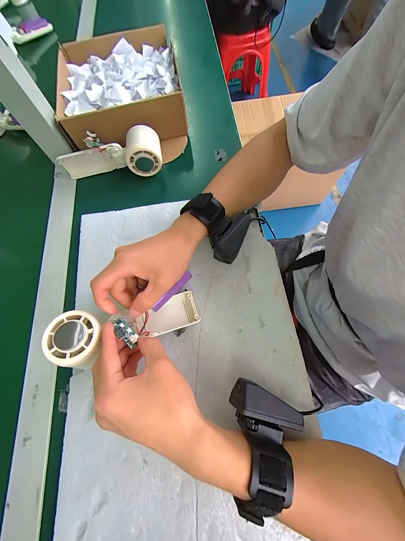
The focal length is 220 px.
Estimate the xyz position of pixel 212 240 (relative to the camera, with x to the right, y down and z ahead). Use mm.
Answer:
(13, -39, 284)

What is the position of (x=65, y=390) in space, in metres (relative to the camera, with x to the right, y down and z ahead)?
(-0.170, 0.148, 0.272)

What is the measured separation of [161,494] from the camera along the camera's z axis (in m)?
0.22

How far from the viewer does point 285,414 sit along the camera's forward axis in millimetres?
213

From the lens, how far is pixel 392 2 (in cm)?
18.4

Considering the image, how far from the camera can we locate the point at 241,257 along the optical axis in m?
0.31

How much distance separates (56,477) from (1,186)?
654mm

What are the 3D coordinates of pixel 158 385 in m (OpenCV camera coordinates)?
(-0.038, 0.099, 0.188)

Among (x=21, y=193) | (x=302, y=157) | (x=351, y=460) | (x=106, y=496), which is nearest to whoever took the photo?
(x=351, y=460)

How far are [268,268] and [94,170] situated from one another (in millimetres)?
337

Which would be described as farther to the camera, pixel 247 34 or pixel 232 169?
pixel 247 34

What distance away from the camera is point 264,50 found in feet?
3.66

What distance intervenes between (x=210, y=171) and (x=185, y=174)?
46 millimetres

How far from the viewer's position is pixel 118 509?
21.9cm

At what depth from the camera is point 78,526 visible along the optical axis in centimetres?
21.7

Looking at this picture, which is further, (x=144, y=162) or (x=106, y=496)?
(x=144, y=162)

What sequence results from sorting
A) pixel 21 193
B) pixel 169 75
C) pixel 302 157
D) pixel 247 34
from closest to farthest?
pixel 302 157, pixel 169 75, pixel 21 193, pixel 247 34

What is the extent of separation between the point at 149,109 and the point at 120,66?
4.95 inches

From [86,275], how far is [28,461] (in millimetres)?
223

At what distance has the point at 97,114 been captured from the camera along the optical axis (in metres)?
0.34

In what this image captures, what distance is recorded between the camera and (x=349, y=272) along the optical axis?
0.26 m

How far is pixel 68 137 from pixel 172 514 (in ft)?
1.70

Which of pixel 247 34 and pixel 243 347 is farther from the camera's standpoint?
pixel 247 34
